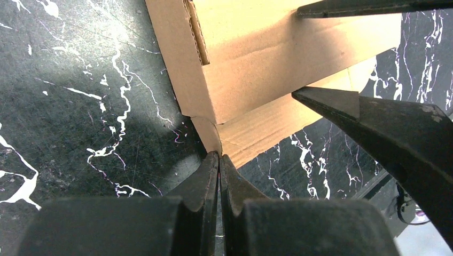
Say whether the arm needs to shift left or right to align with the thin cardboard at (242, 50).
right
